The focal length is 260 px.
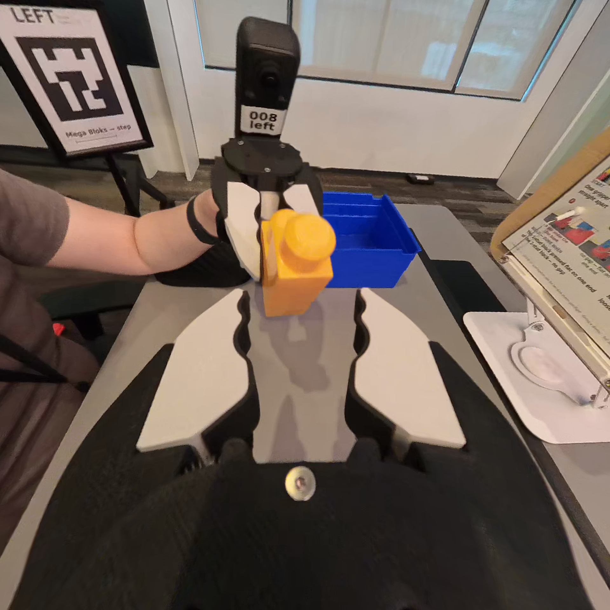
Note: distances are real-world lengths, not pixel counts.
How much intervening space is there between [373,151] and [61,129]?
269.4 centimetres

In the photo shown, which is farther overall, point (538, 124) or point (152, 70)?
point (538, 124)

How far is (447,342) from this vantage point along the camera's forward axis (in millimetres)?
439

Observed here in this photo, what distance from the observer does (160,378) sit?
0.254 feet

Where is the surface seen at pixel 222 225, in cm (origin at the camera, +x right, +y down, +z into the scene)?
(-7.6, -7.3, 23.6)

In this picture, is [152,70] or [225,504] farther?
[152,70]

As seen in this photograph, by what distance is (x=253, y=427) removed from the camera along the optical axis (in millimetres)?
77

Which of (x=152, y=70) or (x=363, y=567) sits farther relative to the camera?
(x=152, y=70)

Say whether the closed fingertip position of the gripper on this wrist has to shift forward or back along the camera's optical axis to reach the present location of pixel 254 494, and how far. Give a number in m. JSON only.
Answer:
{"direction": "back", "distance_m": 0.097}

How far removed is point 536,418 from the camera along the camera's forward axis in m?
0.357

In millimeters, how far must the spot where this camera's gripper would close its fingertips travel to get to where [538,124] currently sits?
3767

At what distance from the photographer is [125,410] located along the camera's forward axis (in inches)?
2.69

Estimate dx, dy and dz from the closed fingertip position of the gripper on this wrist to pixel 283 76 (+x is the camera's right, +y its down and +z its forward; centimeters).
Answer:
(-1.5, -16.7, 4.9)

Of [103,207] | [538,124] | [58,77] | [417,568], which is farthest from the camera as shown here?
[538,124]

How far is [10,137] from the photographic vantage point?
215.7 centimetres

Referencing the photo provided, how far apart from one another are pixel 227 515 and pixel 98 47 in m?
1.004

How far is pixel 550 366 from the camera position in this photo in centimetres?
40.8

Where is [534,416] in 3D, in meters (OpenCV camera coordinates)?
(0.322, 0.157, 0.359)

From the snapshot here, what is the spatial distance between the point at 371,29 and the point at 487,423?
3105mm

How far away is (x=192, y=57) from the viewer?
6.903 feet

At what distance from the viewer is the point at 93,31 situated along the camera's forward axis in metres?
0.602

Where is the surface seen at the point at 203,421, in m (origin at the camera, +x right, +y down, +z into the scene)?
(-0.026, 0.030, 0.066)

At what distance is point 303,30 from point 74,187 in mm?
2238

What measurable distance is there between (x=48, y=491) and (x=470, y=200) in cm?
335.2

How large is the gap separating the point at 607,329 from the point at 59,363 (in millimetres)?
690

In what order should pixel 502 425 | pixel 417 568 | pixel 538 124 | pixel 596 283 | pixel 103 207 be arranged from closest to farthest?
pixel 417 568, pixel 502 425, pixel 596 283, pixel 103 207, pixel 538 124

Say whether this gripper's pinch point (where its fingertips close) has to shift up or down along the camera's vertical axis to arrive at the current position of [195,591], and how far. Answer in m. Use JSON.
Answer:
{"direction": "down", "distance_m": 0.049}
